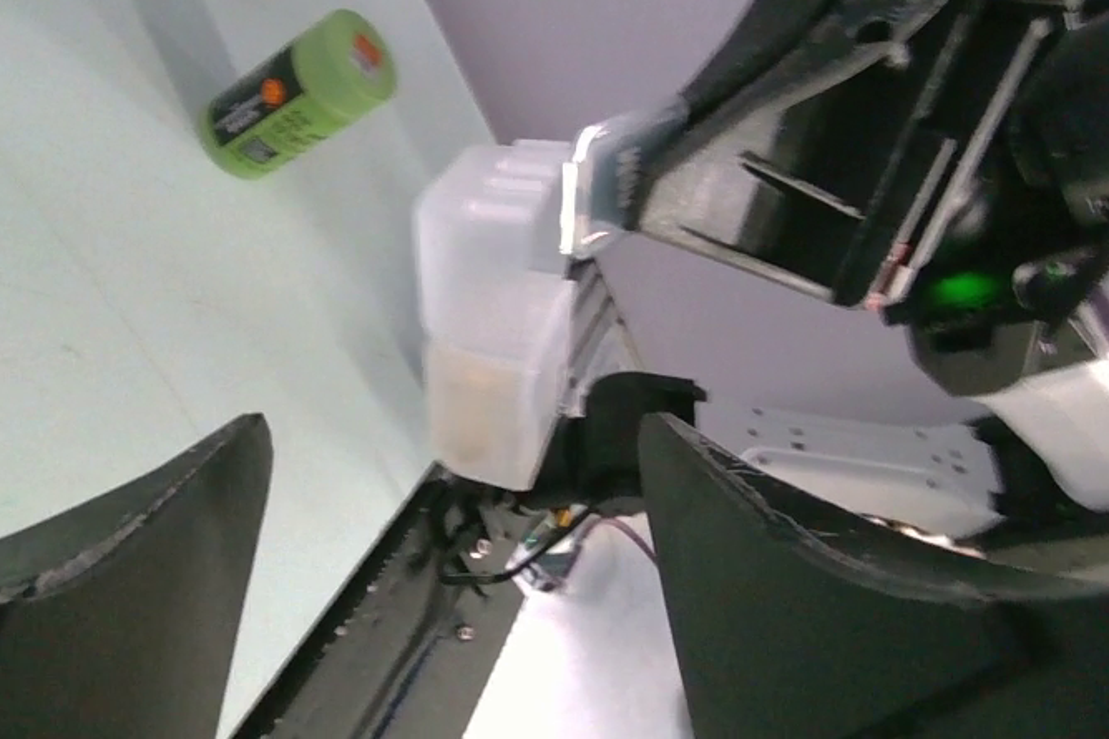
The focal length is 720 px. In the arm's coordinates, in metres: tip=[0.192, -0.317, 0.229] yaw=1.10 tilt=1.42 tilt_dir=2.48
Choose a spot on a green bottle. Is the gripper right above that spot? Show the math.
Green bottle: pixel (327, 78)
Going straight down, the gripper lands at: (11, 551)
Error right in the picture ≈ 0.045 m
Error up in the picture ≈ 0.218 m
Picture right, in the arm's axes = (cos(yaw), sin(yaw)) = (cos(1.10), sin(1.10)) = (0.454, 0.891)
Picture up, in the arm's axes = (-sin(yaw), cos(yaw)) = (-0.891, 0.454)
Move = error right × picture right + error up × picture up = 0.045 × (0.454, 0.891) + 0.218 × (-0.891, 0.454) = (-0.174, 0.139) m
Goal = tip + move = (0.192, -0.317) + (-0.174, 0.139) = (0.018, -0.178) m
Distance to move = √((-0.174)² + 0.139²) = 0.223 m
Lined up (within 0.02 m)? 0.223 ≥ 0.02, so no
